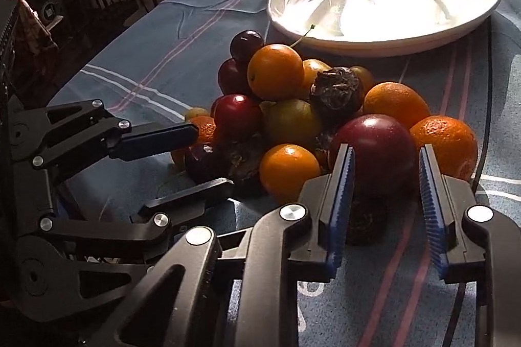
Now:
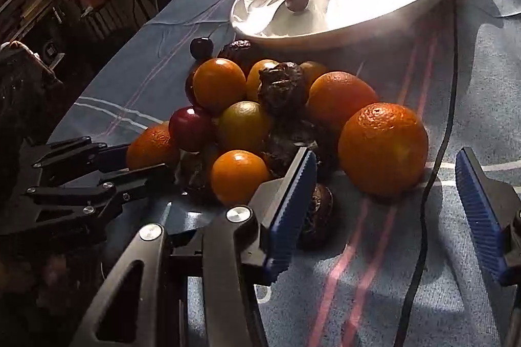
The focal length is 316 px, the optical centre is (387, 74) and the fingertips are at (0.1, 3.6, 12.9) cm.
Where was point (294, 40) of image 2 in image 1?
[339, 44]
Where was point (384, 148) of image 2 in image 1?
[447, 158]
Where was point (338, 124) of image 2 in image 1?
[399, 131]
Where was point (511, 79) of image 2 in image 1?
out of view
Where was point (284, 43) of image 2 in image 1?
[328, 45]
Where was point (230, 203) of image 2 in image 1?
[278, 197]
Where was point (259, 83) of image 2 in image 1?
[313, 83]
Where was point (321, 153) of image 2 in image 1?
[373, 154]
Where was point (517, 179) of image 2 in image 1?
out of view
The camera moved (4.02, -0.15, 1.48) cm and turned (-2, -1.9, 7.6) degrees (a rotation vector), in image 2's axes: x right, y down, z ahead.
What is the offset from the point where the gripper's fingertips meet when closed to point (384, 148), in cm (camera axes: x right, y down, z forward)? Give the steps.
In image 1: (447, 158)
Lens distortion: small
With the camera's turn undone = (447, 158) rotated by (2, 1.9, -7.6) degrees = (467, 138)
Disparity in x = 467 - 384 = 83 px
Pixels from centre = 467 - 387 = 80 px
Depth = (focal length · move right - pixels from centre · move ahead) / disparity = (316 · 4.02 - 80 · 1.48) / 83 = (1270.32 - 118.4) / 83 = 1151.92 / 83 = 13.9 cm
Right of the camera = (x - centre x) · depth / focal length = (384 - 387) · 13.9 / 316 = -0.1 cm
Down from the camera = (y - centre y) · depth / focal length = (148 - 74) · 13.9 / 316 = 3.3 cm
From the fingertips = (right, down, depth) - fingertips = (-0.1, 3.3, 13.9) - (0.1, 3.6, 12.9) = (-0.2, -0.3, 1.0) cm
If I closed now, would that point be between the fingertips? maybe
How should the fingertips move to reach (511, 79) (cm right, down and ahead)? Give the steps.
In image 1: out of view, so can't triangulate
Depth ≈ 18.0 cm
Right of the camera ≈ 7.5 cm
Down from the camera ≈ 0.3 cm
From the fingertips = (right, down, depth) - fingertips = (7.5, 0.3, 18.0) - (0.1, 3.6, 12.9) = (7.4, -3.3, 5.1) cm
If I closed now, would that point be between the fingertips? no
